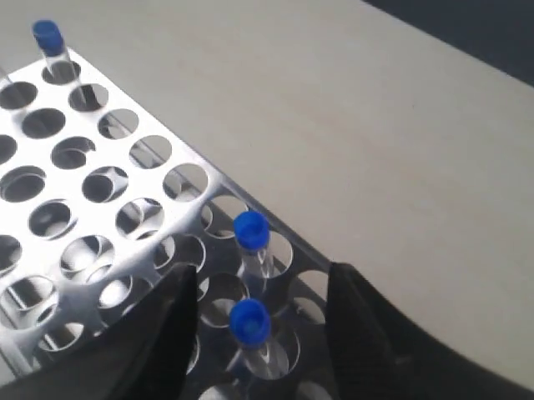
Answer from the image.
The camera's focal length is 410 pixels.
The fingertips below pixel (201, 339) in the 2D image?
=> Nope.
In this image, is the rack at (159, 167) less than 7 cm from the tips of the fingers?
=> Nope.
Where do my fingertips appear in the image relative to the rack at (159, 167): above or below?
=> Below.
